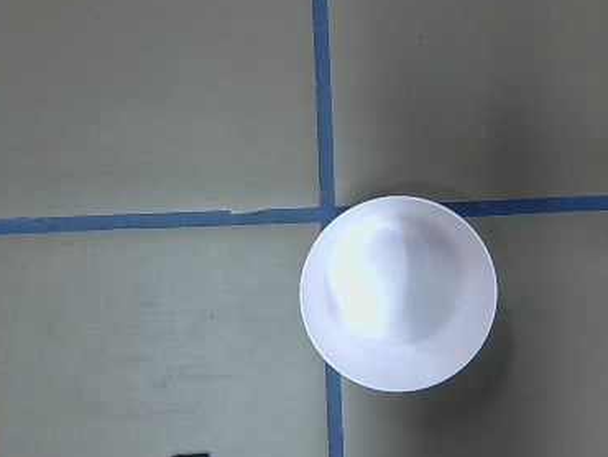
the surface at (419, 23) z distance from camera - 46.9 centimetres
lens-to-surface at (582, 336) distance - 48.3 centimetres
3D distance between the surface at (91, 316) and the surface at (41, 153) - 10.7 centimetres
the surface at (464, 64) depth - 46.9 centimetres
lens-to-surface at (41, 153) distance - 50.1 centimetres
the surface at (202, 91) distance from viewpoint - 48.7 centimetres
